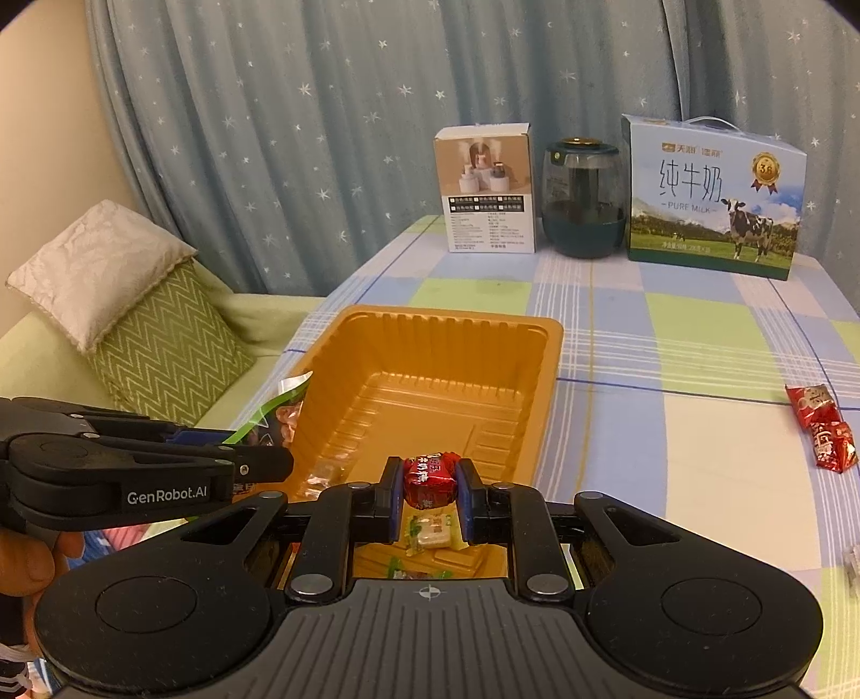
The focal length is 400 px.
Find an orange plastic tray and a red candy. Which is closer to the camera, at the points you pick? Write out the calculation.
Orange plastic tray: at (404, 382), depth ≈ 39.7 cm
Red candy: at (428, 476), depth ≈ 13.3 cm
Compare the depths: 13.3 < 39.7
Answer: red candy
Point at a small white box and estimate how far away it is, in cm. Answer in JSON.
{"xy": [482, 163], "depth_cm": 49.9}
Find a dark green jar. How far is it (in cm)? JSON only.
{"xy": [583, 207], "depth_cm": 48.3}
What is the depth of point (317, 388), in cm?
34.8
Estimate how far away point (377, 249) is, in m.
0.947
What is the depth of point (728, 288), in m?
0.424
